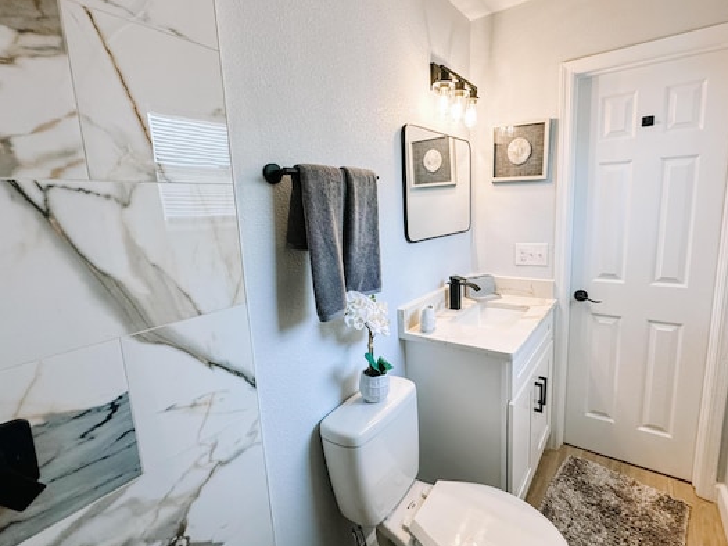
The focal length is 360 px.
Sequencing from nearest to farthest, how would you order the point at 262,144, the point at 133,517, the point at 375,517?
the point at 133,517 < the point at 262,144 < the point at 375,517

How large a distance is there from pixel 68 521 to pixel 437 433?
127cm

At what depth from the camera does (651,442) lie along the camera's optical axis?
1805 mm

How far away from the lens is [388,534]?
1.17 meters

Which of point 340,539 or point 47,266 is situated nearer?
point 47,266

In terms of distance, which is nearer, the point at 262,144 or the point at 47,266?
the point at 47,266

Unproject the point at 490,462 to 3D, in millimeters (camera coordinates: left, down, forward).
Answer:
(-523, 772, 1445)

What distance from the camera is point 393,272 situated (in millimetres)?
1510

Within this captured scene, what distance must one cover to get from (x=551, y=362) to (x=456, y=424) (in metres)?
0.77

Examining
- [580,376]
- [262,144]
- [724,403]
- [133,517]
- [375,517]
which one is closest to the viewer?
[133,517]

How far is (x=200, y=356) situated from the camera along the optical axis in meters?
0.85

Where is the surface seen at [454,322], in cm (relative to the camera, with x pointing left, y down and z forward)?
(-44, 23, 169)

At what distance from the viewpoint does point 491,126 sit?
6.40 ft

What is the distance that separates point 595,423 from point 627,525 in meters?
0.52

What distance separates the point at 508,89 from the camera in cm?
186

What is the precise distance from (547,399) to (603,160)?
1.28 m

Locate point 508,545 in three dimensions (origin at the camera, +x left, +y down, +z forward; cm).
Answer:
(-42, 78, 102)

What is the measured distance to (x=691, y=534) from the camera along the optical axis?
1.48 metres

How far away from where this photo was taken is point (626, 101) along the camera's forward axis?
1618mm

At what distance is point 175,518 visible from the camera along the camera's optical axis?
2.72ft

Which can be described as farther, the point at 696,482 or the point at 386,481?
the point at 696,482

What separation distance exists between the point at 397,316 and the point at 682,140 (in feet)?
5.00

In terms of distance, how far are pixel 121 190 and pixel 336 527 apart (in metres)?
1.29
